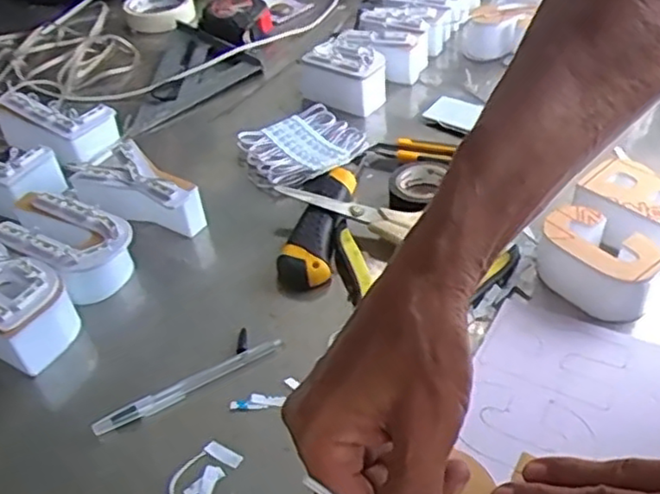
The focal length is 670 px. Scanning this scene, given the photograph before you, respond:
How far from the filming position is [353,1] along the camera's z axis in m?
0.91

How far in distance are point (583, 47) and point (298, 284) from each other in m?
0.27

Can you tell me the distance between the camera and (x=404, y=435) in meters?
0.26

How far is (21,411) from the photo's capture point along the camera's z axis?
45.4cm

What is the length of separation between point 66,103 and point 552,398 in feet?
1.98

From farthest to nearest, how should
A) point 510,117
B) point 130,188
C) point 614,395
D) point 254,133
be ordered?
point 254,133 > point 130,188 > point 614,395 > point 510,117

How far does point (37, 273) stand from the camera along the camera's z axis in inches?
18.92

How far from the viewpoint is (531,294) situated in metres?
0.50

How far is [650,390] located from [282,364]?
238 millimetres

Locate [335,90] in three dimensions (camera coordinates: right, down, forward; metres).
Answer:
(0.006, -0.161, 0.691)

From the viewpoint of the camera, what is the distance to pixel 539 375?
43.7 cm

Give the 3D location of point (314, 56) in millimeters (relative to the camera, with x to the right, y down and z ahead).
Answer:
(-16, -201, 710)

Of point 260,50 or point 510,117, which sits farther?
point 260,50

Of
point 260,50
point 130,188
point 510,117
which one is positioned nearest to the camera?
point 510,117

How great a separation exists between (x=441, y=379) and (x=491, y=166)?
0.10 metres

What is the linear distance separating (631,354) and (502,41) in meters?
0.43

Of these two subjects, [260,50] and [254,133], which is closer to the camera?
[254,133]

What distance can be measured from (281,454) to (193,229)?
22.6cm

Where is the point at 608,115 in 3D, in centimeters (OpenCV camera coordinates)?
(13.5, -6.4, 32.7)

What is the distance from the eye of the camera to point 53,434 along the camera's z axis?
0.43 metres

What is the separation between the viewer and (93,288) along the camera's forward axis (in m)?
0.53

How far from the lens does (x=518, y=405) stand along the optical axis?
422 mm

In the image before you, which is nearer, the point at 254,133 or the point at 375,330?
the point at 375,330
